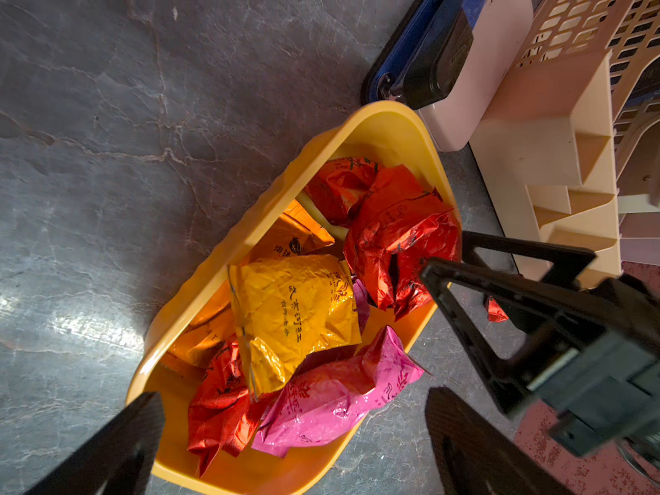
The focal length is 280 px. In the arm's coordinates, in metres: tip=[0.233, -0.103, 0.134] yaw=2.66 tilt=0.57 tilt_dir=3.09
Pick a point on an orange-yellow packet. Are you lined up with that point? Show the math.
Orange-yellow packet: at (294, 303)
Where the gripper would land: (256, 348)
Error right in the picture: about 0.024 m
Error up in the picture: about 0.012 m
Picture right, in the arm's axes = (cos(yaw), sin(yaw)) = (cos(2.66), sin(2.66)) = (-0.886, 0.463)
Picture up, in the arm's axes = (-sin(yaw), cos(yaw)) = (-0.463, -0.886)
Move = error right * picture right + error up * picture up = 0.024 * (-0.886, 0.463) + 0.012 * (-0.463, -0.886) = (-0.027, 0.000) m
New position = tip + move = (0.233, -0.103) + (-0.027, 0.000) = (0.206, -0.103) m
Distance to move = sqrt((-0.027)^2 + 0.000^2) = 0.027 m
Lined up (within 0.02 m)? 0.027 >= 0.02, so no
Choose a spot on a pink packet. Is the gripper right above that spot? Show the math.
Pink packet: at (324, 401)
Where the gripper would land: (256, 348)
Error right in the picture: about 0.046 m
Error up in the picture: about -0.056 m
Picture right, in the arm's axes = (cos(yaw), sin(yaw)) = (cos(2.66), sin(2.66)) = (-0.886, 0.463)
Picture up, in the arm's axes = (-sin(yaw), cos(yaw)) = (-0.463, -0.886)
Move = error right * picture right + error up * picture up = 0.046 * (-0.886, 0.463) + (-0.056) * (-0.463, -0.886) = (-0.015, 0.071) m
New position = tip + move = (0.233, -0.103) + (-0.015, 0.071) = (0.218, -0.032) m
Distance to move = sqrt((-0.015)^2 + 0.071^2) = 0.073 m
Lined up (within 0.02 m)? 0.073 >= 0.02, so no
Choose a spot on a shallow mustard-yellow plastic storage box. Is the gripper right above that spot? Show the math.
Shallow mustard-yellow plastic storage box: at (385, 135)
Where the gripper would land: (256, 348)
Error right in the picture: about 0.117 m
Error up in the picture: about 0.095 m
Picture right, in the arm's axes = (cos(yaw), sin(yaw)) = (cos(2.66), sin(2.66)) = (-0.886, 0.463)
Picture up, in the arm's axes = (-sin(yaw), cos(yaw)) = (-0.463, -0.886)
Move = error right * picture right + error up * picture up = 0.117 * (-0.886, 0.463) + 0.095 * (-0.463, -0.886) = (-0.148, -0.030) m
New position = tip + move = (0.233, -0.103) + (-0.148, -0.030) = (0.085, -0.133) m
Distance to move = sqrt((-0.148)^2 + (-0.030)^2) = 0.151 m
Lined up (within 0.02 m)? 0.151 >= 0.02, so no
